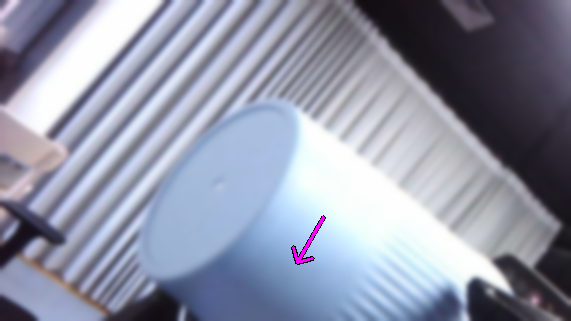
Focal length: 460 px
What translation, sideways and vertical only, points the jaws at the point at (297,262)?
0.7cm left, then 1.5cm up.
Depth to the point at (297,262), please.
11.9cm.
